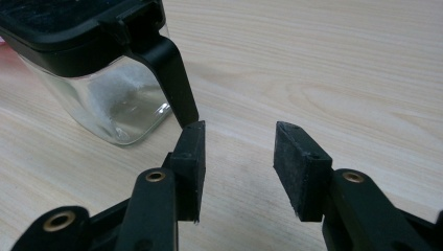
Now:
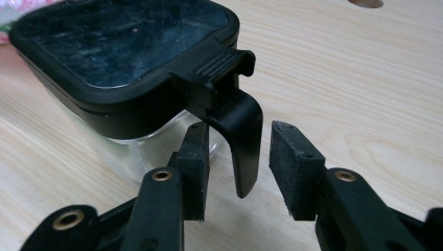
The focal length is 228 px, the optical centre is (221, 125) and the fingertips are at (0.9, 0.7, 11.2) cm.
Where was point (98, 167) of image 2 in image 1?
[77, 131]
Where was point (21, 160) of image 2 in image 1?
[12, 132]
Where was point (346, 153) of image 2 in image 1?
[285, 98]
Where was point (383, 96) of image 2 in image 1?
[323, 52]
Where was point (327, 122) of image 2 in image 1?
[271, 77]
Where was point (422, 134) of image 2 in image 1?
[353, 77]
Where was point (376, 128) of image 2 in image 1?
[314, 76]
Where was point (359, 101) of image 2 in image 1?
[301, 58]
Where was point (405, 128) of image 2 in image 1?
[340, 74]
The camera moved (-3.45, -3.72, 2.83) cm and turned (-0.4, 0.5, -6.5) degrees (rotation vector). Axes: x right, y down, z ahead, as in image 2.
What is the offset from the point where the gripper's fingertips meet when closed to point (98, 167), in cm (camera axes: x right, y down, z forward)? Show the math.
Match in image 1: (77, 131)
Lens distortion: small
With the camera's turn undone = (77, 131) rotated by (0.4, -0.5, 6.5) degrees = (75, 113)
Parallax in y = 113 - 167 = -54 px
Pixels from centre = 113 - 125 = -12 px
Depth = (focal length × move down - pixels from centre × move ahead) / parallax = (228 × (-3.72) - (-12) × 2.83) / (-54) = (-848.16 - (-33.96)) / (-54) = -814.2 / (-54) = 15.1 cm
Right of the camera = (x - centre x) × depth / focal length = (98 - 221) × 15.1 / 228 = -8.1 cm
Down from the camera = (y - centre y) × depth / focal length = (167 - 125) × 15.1 / 228 = 2.8 cm
Offset = (right, down, depth) - fingertips = (-8.1, 2.8, 15.1) - (0.9, 0.7, 11.2) = (-9.0, 2.1, 3.9) cm
Is that point where the fingertips would close? no
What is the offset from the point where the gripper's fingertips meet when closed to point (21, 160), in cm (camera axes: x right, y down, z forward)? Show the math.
Match in image 1: (12, 132)
Lens distortion: small
With the camera's turn undone = (12, 132) rotated by (0.4, -0.5, 6.5) degrees = (9, 106)
Parallax in y = 106 - 160 = -54 px
Pixels from centre = 106 - 125 = -19 px
Depth = (focal length × move down - pixels from centre × move ahead) / parallax = (228 × (-3.72) - (-19) × 2.83) / (-54) = (-848.16 - (-53.77)) / (-54) = -794.39 / (-54) = 14.7 cm
Right of the camera = (x - centre x) × depth / focal length = (21 - 221) × 14.7 / 228 = -12.9 cm
Down from the camera = (y - centre y) × depth / focal length = (160 - 125) × 14.7 / 228 = 2.3 cm
Offset = (right, down, depth) - fingertips = (-12.9, 2.3, 14.7) - (0.9, 0.7, 11.2) = (-13.8, 1.6, 3.5) cm
Is that point where the fingertips would close? no
